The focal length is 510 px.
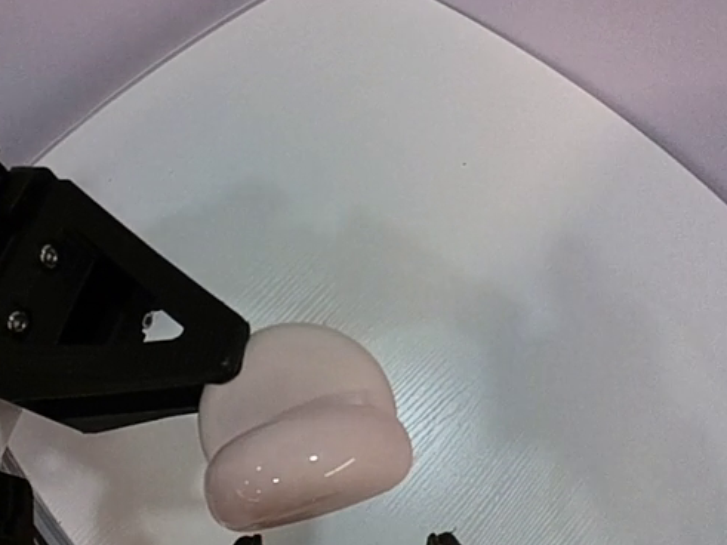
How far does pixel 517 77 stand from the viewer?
0.543 meters

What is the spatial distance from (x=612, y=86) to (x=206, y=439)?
0.581 meters

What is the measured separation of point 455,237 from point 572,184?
0.146m

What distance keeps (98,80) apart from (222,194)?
28.2cm

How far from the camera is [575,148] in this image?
50.0 centimetres

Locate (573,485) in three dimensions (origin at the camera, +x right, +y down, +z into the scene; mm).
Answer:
(171, 168, 358)

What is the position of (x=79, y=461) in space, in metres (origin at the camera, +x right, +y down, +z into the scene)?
(-0.235, 0.155, 0.352)

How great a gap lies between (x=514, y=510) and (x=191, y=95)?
52.0 centimetres

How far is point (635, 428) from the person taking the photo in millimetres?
377

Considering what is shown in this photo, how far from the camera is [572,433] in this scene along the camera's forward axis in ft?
1.232

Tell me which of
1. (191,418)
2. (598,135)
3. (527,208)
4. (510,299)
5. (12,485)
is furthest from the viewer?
(598,135)

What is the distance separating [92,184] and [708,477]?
663 millimetres

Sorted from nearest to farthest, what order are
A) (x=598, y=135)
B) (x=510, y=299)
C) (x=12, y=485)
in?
(x=12, y=485) → (x=510, y=299) → (x=598, y=135)

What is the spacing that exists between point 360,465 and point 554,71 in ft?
1.917

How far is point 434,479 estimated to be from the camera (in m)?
0.359

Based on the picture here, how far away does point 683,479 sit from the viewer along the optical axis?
1.170 feet

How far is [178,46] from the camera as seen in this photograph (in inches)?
24.62

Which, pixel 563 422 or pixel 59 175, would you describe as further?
pixel 59 175

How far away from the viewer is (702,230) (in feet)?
1.525

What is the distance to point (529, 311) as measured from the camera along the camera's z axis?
1.378ft

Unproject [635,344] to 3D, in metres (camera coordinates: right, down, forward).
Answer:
(0.247, 0.062, 0.409)

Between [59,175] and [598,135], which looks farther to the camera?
[598,135]

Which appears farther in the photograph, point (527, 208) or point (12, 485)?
point (527, 208)
